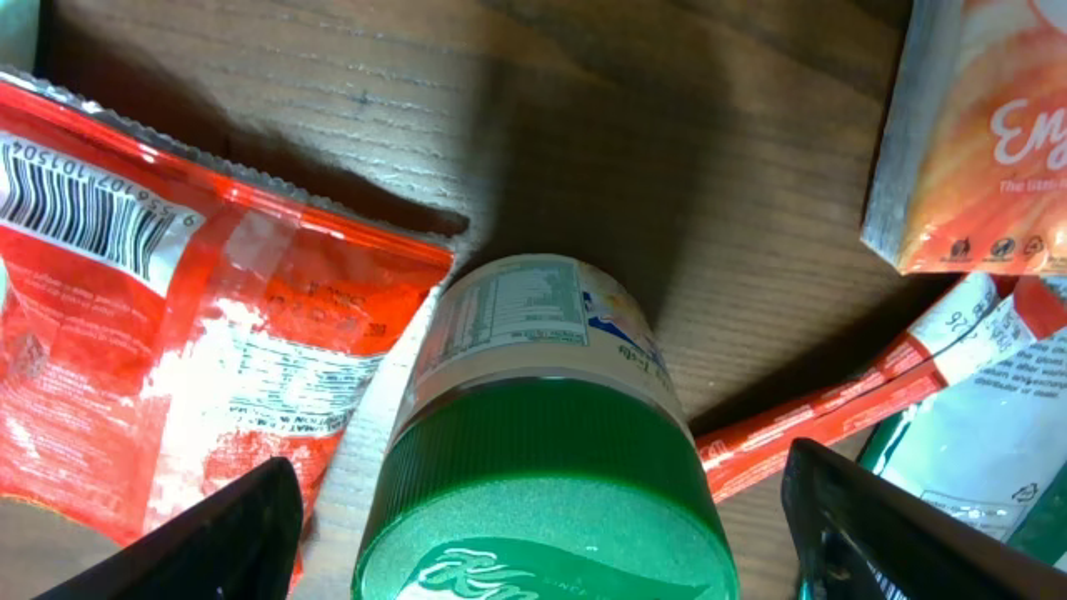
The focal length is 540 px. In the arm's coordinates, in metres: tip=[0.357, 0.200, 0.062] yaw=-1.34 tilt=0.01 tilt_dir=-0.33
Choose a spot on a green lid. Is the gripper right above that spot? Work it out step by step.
Green lid: pixel (542, 499)
Spot straight below the gripper: (527, 495)
Gap right in the image ≈ 0.003 m
Gap up in the image ≈ 0.012 m
Image right, in the arm's axes = (cos(yaw), sin(yaw)) = (cos(-1.34), sin(-1.34)) = (0.229, -0.973)
Image up, in the arm's axes = (-sin(yaw), cos(yaw)) = (0.973, 0.229)
Move = gap right × image right + gap up × image up = 0.003 × (0.229, -0.973) + 0.012 × (0.973, 0.229) = (0.012, 0.000) m
Goal = tip + move = (0.357, 0.200) + (0.012, 0.000) = (0.369, 0.200) m
Length of the move = √(0.012² + 0.000²) = 0.012 m
Lined up (within 0.02 m)? 0.012 < 0.02, so yes
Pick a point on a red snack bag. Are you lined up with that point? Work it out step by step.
Red snack bag: pixel (212, 300)
Spot straight below the gripper: (527, 495)
Gap right in the image ≈ -0.072 m
Gap up in the image ≈ 0.020 m
Image right, in the arm's axes = (cos(yaw), sin(yaw)) = (cos(-1.34), sin(-1.34)) = (0.229, -0.973)
Image up, in the arm's axes = (-sin(yaw), cos(yaw)) = (0.973, 0.229)
Move = gap right × image right + gap up × image up = -0.072 × (0.229, -0.973) + 0.020 × (0.973, 0.229) = (0.003, 0.075) m
Goal = tip + move = (0.357, 0.200) + (0.003, 0.075) = (0.360, 0.275) m
Length of the move = √(0.003² + 0.075²) = 0.075 m
Lined up (within 0.02 m)? 0.075 ≥ 0.02, so no
